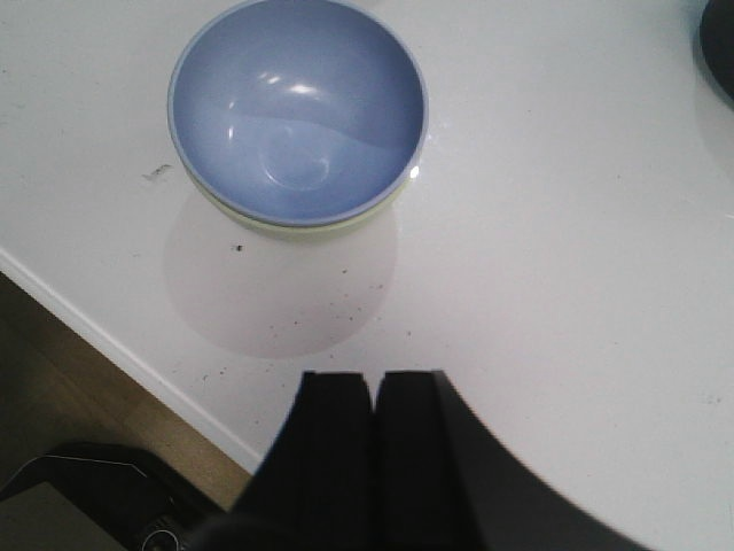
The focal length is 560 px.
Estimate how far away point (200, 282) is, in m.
0.331
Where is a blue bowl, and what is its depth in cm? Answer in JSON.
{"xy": [296, 96], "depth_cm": 35.1}
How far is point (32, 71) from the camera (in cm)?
38.2
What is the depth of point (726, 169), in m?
0.386
